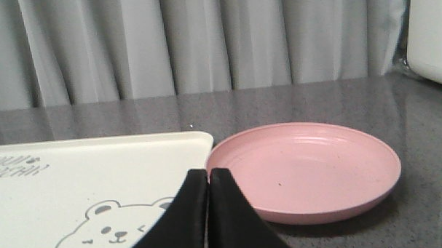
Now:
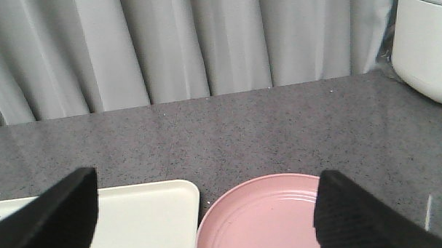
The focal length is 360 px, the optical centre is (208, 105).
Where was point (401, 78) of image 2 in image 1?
[415, 71]
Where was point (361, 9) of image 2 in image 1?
[377, 14]
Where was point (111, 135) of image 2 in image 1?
[137, 114]
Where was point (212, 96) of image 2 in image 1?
[233, 90]
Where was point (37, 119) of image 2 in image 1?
[72, 103]
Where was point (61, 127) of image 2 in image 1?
[93, 110]
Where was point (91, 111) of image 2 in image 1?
[121, 98]
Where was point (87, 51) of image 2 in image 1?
[124, 42]
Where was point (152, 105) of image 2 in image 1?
[177, 95]
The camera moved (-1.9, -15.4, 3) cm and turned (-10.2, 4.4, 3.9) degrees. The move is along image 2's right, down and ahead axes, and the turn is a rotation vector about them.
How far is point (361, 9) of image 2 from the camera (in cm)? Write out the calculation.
In image 1: (377, 14)
Lens distortion: small
With the camera's turn undone = (377, 14) rotated by (10.2, -4.4, -3.9) degrees = (345, -65)
Parallax in y = -65 − 9 = -74 px
Pixels from centre = -65 − 105 = -170 px
Depth = (focal length × move down − pixels from centre × move ahead) ÷ parallax = (360 × (-15.4) − (-170) × 3) ÷ (-74) = (-5544 − (-510)) ÷ (-74) = -5034 ÷ (-74) = 68.0 cm
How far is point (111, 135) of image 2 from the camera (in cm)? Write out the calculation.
In image 1: (137, 114)
Lens distortion: small
With the camera's turn undone = (137, 114) rotated by (10.2, -4.4, -3.9) degrees = (105, 55)
Parallax in y = 55 − 135 = -80 px
Pixels from centre = 55 − 105 = -50 px
Depth = (focal length × move down − pixels from centre × move ahead) ÷ parallax = (360 × (-15.4) − (-50) × 3) ÷ (-80) = (-5544 − (-150)) ÷ (-80) = -5394 ÷ (-80) = 67.4 cm
